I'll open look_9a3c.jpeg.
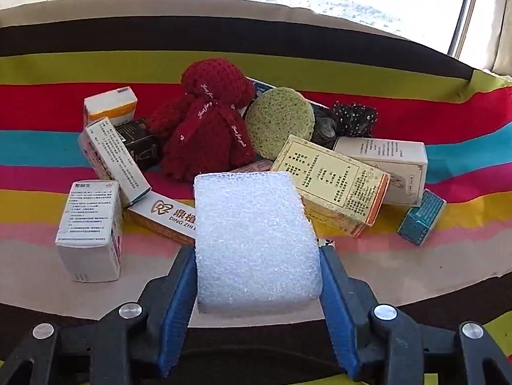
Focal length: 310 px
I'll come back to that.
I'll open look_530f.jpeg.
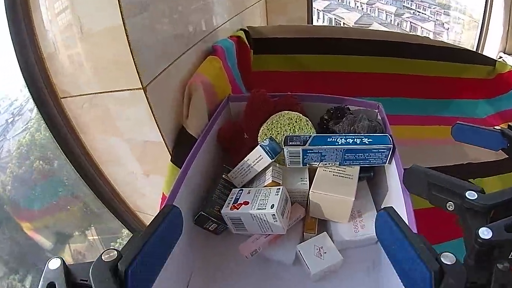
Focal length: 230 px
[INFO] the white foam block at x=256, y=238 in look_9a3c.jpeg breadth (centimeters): 4.8
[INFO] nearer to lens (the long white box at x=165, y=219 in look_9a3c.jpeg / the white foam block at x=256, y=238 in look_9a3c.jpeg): white foam block
